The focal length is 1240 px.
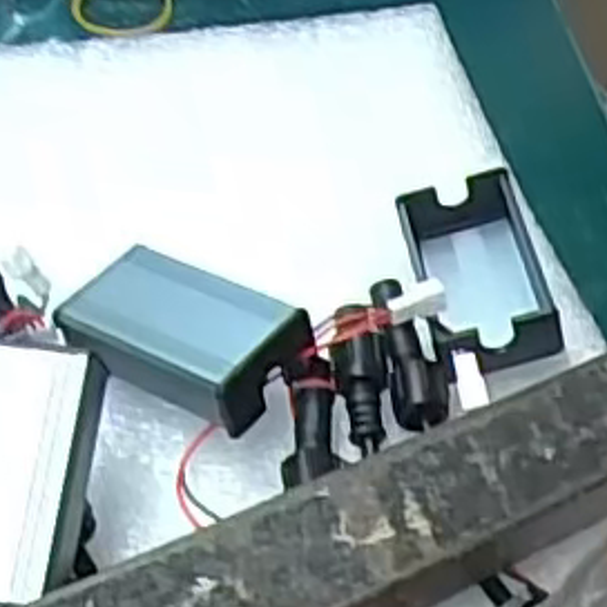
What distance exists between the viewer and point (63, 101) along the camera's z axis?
14.41 inches

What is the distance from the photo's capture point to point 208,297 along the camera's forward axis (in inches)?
10.77

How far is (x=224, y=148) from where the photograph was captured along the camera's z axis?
1.265 feet

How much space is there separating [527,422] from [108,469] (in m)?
0.09

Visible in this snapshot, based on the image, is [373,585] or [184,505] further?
[184,505]

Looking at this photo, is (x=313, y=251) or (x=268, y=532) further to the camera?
(x=313, y=251)

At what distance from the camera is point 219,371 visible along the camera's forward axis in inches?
10.09

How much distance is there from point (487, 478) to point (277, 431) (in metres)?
0.05

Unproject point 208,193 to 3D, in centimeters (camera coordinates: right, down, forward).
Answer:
(-3.0, -3.5, 39.7)

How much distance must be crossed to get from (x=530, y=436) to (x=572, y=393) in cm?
1.5

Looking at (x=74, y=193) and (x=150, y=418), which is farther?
(x=74, y=193)

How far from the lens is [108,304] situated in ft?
0.91

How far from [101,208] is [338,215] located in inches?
2.94

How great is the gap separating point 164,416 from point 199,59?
12.8 centimetres

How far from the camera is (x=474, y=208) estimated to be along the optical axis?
0.31 meters

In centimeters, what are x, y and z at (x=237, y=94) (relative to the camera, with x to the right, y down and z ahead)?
(-1.9, -6.2, 37.3)

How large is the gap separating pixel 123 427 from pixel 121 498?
0.02m

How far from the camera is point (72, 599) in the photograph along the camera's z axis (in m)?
0.22

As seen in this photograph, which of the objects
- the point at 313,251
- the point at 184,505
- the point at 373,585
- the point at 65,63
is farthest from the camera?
the point at 313,251

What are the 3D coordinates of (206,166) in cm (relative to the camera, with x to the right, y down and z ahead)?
(-3.0, -4.3, 39.0)

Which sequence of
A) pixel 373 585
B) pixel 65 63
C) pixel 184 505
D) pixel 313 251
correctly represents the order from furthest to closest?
pixel 313 251 > pixel 65 63 > pixel 184 505 > pixel 373 585

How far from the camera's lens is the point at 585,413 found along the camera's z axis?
0.841 feet

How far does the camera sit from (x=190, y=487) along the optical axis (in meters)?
0.27
